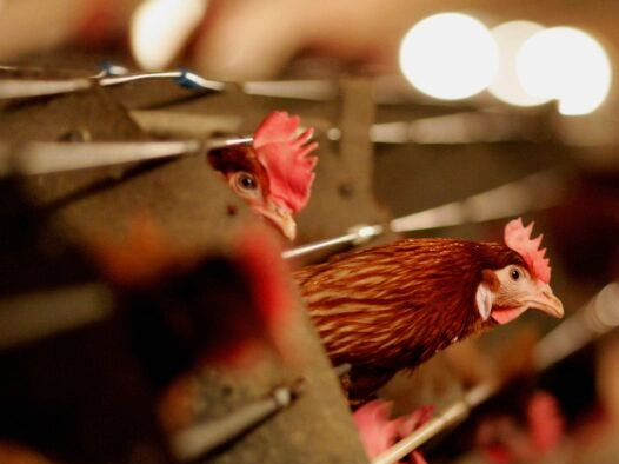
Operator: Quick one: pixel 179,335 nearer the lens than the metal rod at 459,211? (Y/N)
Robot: Y.
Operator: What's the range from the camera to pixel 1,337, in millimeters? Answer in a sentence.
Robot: The estimated depth of pixel 1,337 from the camera is 579 mm.
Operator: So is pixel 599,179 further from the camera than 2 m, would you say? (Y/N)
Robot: N.
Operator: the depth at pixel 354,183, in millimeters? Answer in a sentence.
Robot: Along the camera's viewing axis, pixel 354,183 is 851 mm out.
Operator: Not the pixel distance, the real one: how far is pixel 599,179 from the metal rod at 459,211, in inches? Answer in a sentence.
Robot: The 3D distance between pixel 599,179 and the metal rod at 459,211 comes to 12.4 in.
